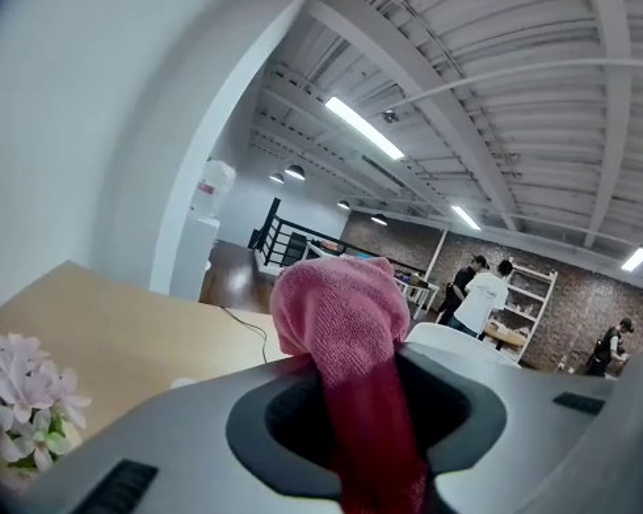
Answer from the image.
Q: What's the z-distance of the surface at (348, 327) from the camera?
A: Approximately 10 centimeters
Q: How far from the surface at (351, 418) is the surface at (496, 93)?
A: Approximately 253 centimeters
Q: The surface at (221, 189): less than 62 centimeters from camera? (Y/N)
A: N
